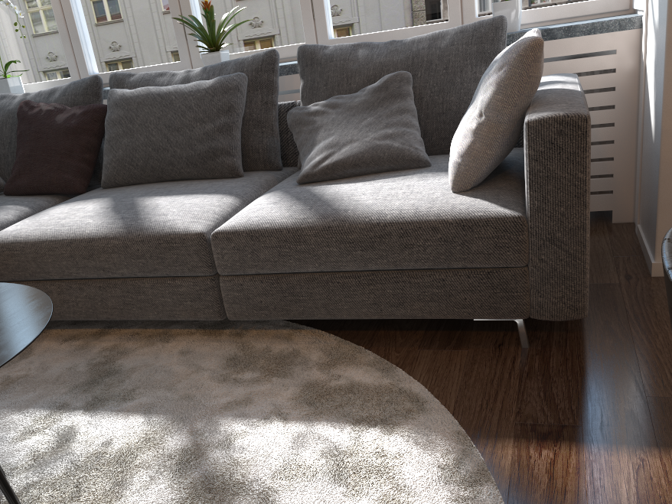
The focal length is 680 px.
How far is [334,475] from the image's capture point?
148 centimetres

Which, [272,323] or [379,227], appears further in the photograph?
[272,323]

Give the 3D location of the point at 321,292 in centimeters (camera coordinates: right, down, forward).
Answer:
(-5, 12, 205)

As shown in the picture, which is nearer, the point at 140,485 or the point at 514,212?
the point at 140,485

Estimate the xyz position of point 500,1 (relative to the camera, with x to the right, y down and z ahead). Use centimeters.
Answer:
(67, -102, 288)

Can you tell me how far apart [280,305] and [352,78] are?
1.04 m

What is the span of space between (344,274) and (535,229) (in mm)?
560

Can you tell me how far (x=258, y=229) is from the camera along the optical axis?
2.07m

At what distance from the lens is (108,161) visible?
9.40 feet

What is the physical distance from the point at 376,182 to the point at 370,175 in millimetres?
118

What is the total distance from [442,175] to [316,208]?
438 millimetres

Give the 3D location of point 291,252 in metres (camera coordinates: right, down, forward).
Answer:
(-0.13, 0.00, 2.03)

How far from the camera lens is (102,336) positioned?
96.1 inches

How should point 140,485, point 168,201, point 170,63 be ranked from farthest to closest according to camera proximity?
point 170,63
point 168,201
point 140,485

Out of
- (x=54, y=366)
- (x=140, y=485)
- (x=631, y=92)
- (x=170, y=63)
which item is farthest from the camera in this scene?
(x=170, y=63)

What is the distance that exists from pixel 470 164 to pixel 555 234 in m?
0.34

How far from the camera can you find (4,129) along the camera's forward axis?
10.4ft

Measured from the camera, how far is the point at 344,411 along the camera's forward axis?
1730 mm

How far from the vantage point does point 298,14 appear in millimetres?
57452

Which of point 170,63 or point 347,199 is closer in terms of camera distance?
point 347,199

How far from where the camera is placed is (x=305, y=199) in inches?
86.7

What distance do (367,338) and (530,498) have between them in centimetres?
90

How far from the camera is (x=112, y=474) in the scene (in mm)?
1590
